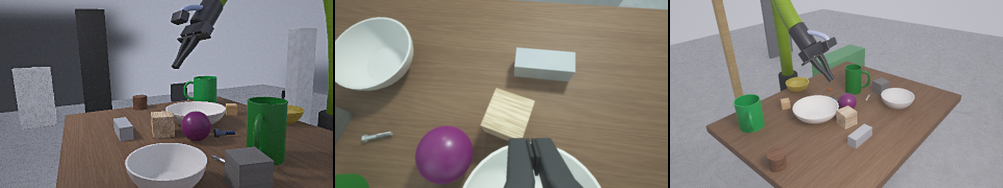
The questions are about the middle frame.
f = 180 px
In the wrist camera image, what side-to-side and up-down translation aligns the tool tip with the ball (millimeters)? Number only. Count right and up as positive.
Answer: (-75, -62)
Operator question: is the bolt on the right of the gripper? Answer yes or no.
Answer: no
Sideways, where's the cube at [507, 114] compared to the fingertips (millimeters)? Number only. Count right as positive.
Answer: -8
Say how far the tool tip is from the bowl at [372, 54]. Report lengths in millimeters. Number only.
Answer: 330
Give the along-axis distance from the fingertip plane to the ball. Report lengths in millimeters. Number only.
Answer: 75
